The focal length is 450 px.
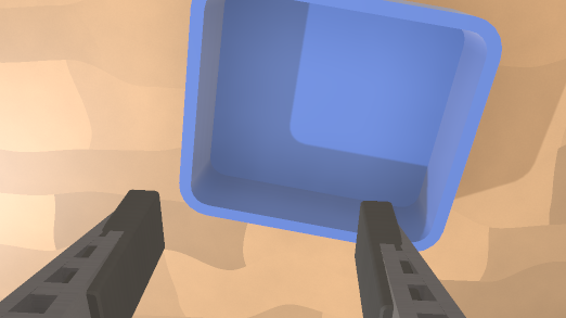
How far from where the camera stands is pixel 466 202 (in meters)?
0.269

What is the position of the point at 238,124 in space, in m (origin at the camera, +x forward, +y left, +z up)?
(0.264, 0.026, 0.020)

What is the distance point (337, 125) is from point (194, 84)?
0.278 feet

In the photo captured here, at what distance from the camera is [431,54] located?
237mm

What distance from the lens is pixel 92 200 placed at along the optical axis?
0.299m

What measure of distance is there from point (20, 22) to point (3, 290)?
197 mm

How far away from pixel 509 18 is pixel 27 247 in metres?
0.333

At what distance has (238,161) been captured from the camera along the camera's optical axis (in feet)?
0.895

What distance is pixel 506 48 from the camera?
0.767 feet

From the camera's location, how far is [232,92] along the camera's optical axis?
0.257 metres

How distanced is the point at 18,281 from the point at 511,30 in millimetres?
358

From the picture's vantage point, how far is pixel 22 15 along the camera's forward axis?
25.7 centimetres

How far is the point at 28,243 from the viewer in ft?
1.044

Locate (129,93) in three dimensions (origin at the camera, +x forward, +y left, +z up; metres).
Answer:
(0.268, 0.089, 0.038)
